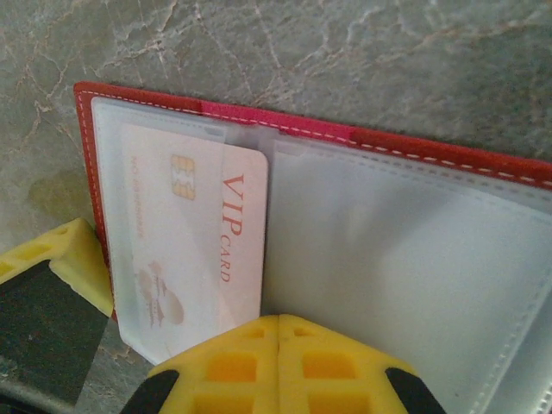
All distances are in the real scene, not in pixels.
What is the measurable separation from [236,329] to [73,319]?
0.075 m

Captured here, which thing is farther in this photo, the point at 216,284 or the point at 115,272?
the point at 115,272

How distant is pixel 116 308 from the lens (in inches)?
5.37

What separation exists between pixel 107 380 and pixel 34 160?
12.7 cm

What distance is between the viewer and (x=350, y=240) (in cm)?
7.8

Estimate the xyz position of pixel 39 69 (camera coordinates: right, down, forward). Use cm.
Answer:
(-9.9, -5.5, 13.7)

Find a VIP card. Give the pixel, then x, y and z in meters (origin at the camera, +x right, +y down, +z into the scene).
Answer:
(194,232), at (-0.026, 0.009, 0.102)

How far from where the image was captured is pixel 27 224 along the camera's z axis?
0.193 meters

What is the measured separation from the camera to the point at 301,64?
7.4 cm

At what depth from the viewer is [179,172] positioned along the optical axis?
0.099 metres

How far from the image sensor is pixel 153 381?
60 mm

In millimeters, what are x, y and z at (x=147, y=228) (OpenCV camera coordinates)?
(-44, 8, 113)

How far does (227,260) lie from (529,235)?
7.2 centimetres

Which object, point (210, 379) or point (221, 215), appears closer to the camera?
point (210, 379)

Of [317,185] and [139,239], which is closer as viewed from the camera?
[317,185]

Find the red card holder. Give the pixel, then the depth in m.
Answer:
[414,260], 0.072 m

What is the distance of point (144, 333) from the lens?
13.0 cm

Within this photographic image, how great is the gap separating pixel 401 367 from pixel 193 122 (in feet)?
0.252

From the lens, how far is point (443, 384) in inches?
3.01
